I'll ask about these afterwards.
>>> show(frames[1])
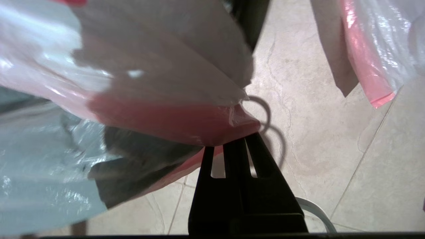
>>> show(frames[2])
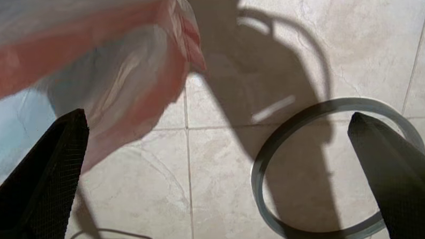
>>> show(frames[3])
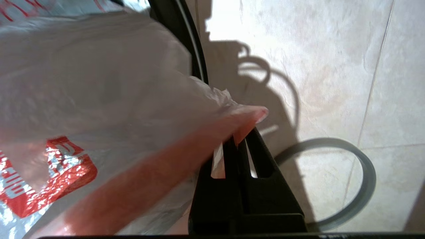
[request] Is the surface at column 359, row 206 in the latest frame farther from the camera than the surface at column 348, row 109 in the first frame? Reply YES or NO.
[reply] YES
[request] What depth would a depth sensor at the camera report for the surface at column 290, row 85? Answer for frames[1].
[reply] 36 cm
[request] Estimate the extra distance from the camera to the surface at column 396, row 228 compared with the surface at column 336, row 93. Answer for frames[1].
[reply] 8 cm
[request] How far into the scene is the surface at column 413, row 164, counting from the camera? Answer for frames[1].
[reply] 40 cm
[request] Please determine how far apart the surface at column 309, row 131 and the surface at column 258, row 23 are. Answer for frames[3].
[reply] 22 cm
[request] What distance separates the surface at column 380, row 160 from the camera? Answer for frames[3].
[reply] 45 cm
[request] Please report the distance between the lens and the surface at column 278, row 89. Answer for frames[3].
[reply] 38 cm
